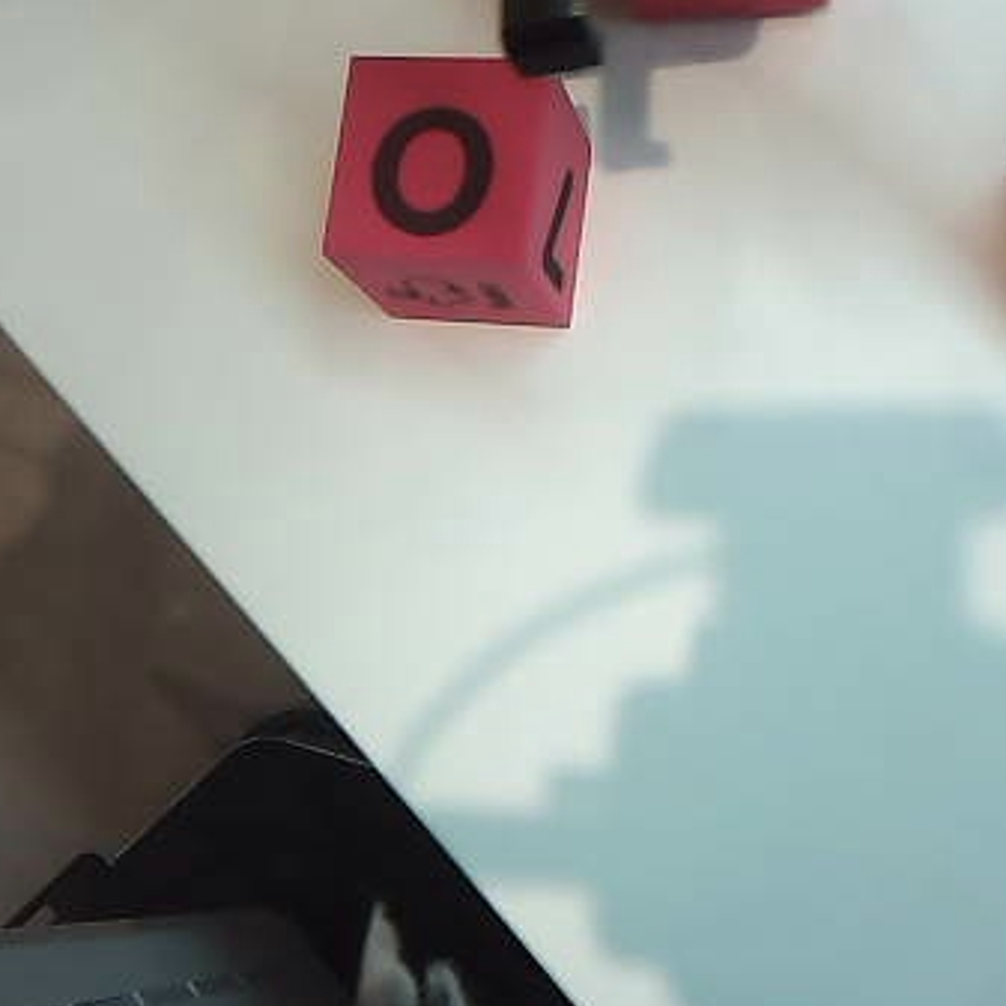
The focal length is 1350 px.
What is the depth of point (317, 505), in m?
0.364
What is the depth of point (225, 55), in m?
0.394
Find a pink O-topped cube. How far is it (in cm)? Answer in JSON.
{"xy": [455, 213], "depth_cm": 31.5}
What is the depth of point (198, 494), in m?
0.373
